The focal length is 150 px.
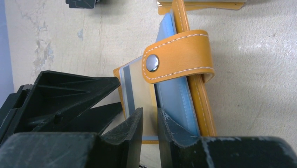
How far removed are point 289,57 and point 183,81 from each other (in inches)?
3.48

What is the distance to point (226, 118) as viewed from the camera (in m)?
0.14

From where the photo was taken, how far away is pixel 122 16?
0.20 metres

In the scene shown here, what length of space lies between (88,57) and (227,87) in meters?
0.20

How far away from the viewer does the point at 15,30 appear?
15.17 inches

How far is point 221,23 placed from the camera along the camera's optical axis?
13.6 cm

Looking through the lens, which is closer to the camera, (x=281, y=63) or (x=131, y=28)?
(x=281, y=63)

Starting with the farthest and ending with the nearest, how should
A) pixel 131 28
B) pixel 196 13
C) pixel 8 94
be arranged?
pixel 8 94 → pixel 131 28 → pixel 196 13

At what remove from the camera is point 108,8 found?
8.18 inches

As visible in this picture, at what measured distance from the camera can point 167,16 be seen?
4.14 inches

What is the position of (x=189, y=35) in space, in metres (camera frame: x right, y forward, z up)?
(0.022, 0.086, 0.029)

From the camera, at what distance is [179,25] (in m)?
0.10

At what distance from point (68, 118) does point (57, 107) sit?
0.02 metres

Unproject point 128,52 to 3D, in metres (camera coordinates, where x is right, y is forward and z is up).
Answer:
(-0.029, 0.198, 0.043)

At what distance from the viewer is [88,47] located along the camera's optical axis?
0.24 meters

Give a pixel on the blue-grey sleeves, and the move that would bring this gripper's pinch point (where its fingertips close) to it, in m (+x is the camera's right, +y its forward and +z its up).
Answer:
(174, 98), offset (0.018, -0.041, 0.018)

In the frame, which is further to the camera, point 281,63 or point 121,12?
point 121,12

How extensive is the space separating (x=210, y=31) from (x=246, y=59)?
4.1 cm
